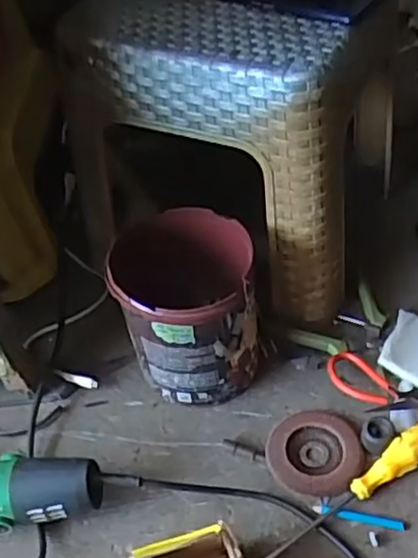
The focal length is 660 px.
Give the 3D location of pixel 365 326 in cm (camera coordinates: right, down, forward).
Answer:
(17.8, 5.4, 73.8)

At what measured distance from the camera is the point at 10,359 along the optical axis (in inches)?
26.39

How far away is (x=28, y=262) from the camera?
2.672 feet

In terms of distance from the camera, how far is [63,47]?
2.099ft

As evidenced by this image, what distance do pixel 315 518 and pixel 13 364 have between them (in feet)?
1.096

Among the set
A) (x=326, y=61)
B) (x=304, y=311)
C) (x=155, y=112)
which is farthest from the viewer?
(x=304, y=311)

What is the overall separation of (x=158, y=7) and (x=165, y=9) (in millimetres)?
11

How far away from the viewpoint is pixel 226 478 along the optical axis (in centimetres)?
62.8

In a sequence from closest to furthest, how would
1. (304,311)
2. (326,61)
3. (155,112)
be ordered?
(326,61) → (155,112) → (304,311)

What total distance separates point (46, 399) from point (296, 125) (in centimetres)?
38.6

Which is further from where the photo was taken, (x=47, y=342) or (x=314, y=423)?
(x=47, y=342)

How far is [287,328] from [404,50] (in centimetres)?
59.7

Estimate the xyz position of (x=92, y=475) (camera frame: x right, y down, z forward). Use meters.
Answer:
(-0.104, 0.176, 0.589)

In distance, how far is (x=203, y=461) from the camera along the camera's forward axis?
25.50 inches

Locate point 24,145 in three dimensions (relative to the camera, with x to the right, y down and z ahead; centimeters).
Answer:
(-21.3, -15.3, 82.0)

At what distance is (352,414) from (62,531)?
12.12 inches

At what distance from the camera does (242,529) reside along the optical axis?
0.590m

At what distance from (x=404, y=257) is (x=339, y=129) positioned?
9.53 inches

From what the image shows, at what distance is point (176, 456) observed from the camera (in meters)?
0.656

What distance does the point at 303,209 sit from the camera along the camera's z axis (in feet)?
2.129

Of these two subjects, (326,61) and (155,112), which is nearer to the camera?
(326,61)

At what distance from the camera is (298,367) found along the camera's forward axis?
716mm

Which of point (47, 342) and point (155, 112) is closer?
point (155, 112)
